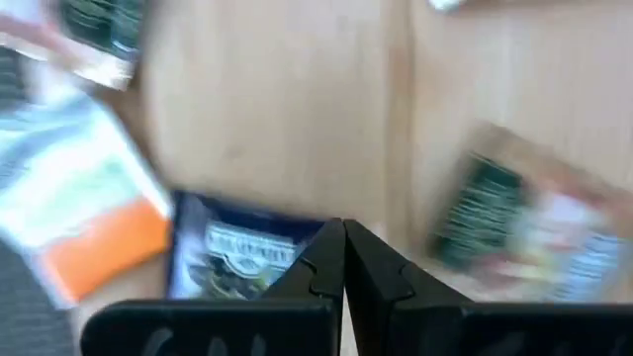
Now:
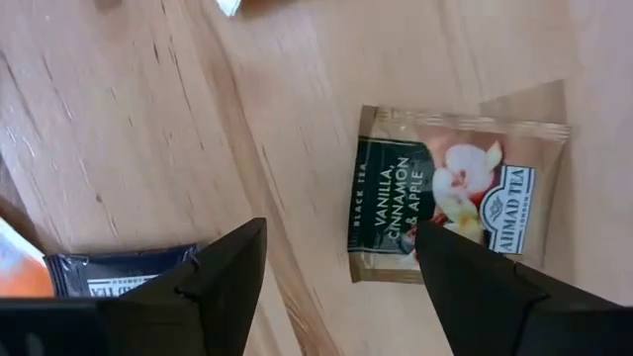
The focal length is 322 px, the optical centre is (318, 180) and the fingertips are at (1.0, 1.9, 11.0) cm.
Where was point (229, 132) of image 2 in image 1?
[390, 122]
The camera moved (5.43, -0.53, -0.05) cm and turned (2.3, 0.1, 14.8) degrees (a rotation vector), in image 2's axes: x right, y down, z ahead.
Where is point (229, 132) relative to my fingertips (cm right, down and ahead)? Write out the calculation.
Match in image 1: (390, 122)
Lens distortion: small
With the camera's turn undone = (390, 122) rotated by (-2.3, -0.1, -14.8) degrees = (373, 119)
Shift in x = 373 - 229 = 144 px
Pixels from centre = 373 - 318 = 55 px
Depth = (focal length * move right - pixels from centre * move ahead) / shift = (322 * 5.43 - 55 * (-0.05)) / 144 = (1748.46 - (-2.75)) / 144 = 1751.21 / 144 = 12.2 cm
Right of the camera = (x - centre x) * depth / focal length = (229 - 318) * 12.2 / 322 = -3.4 cm
Down from the camera = (y - centre y) * depth / focal length = (132 - 180) * 12.2 / 322 = -1.8 cm
From the fingertips = (right, down, depth) - fingertips = (-3.4, -1.8, 12.2) - (1.0, 1.9, 11.0) = (-4.4, -3.7, 1.2) cm
Between the fingers? no
